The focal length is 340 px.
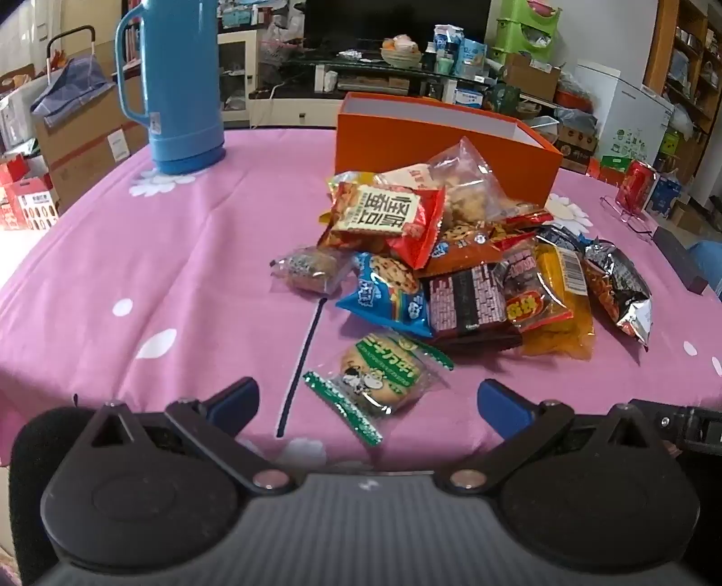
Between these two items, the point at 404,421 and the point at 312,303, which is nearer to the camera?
the point at 404,421

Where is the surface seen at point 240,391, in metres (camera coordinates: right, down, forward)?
(-0.049, 0.034, 0.115)

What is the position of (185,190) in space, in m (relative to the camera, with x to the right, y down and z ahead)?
(-0.254, -0.148, 0.391)

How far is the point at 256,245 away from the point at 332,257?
9.6 cm

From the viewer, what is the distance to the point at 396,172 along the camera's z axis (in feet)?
1.07

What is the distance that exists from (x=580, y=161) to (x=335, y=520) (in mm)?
2089

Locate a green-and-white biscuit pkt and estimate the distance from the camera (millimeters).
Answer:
(379, 379), 197 millimeters

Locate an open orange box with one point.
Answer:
(433, 140)

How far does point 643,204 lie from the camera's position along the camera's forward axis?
50.2 cm

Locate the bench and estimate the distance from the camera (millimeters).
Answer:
[136,253], 289 millimeters

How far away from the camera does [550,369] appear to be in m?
0.23

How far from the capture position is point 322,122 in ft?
4.95

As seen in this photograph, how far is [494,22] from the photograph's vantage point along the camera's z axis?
144.3 centimetres

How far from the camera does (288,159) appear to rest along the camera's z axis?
18.68 inches

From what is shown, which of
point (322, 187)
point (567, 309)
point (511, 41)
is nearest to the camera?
point (567, 309)

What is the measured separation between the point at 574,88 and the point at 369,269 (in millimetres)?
1983

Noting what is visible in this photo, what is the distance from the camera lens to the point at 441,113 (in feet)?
1.53

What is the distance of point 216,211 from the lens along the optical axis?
0.35 metres

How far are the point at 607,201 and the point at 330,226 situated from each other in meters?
0.58

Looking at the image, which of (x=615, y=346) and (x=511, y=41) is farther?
(x=511, y=41)
